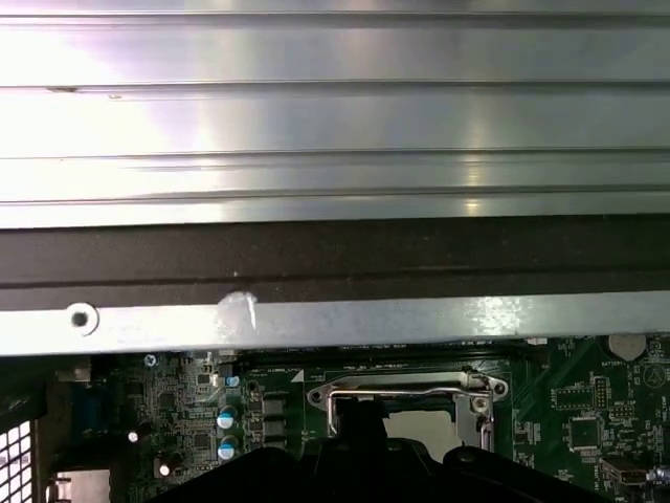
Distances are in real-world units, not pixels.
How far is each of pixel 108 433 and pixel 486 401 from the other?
18.9 centimetres

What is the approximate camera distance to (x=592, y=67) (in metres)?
0.208

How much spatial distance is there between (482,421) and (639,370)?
9.1cm

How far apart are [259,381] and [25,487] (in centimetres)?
10.0

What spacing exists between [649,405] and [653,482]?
0.040 m

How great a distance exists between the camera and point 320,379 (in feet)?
0.686

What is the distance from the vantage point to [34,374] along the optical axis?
0.145 m

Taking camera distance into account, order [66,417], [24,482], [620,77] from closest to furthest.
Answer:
[24,482], [66,417], [620,77]

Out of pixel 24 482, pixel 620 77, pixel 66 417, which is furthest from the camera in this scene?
pixel 620 77

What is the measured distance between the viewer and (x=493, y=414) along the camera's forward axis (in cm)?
21.3

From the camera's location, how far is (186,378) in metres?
0.206

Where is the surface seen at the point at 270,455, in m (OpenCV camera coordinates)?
(-0.016, 0.049, 0.102)

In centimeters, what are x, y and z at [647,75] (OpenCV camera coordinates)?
(16.5, -9.5, 21.6)

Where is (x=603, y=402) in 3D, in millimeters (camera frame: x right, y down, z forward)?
(142, 77, 216)

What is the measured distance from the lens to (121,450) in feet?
0.630

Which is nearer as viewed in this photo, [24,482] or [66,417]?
[24,482]

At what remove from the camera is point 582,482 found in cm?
21.5

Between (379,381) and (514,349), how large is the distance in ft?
0.236

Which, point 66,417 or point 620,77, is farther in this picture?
point 620,77

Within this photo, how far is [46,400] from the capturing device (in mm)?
174

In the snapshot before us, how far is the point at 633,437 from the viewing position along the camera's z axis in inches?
8.51

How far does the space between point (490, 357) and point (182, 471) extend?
16.6 cm
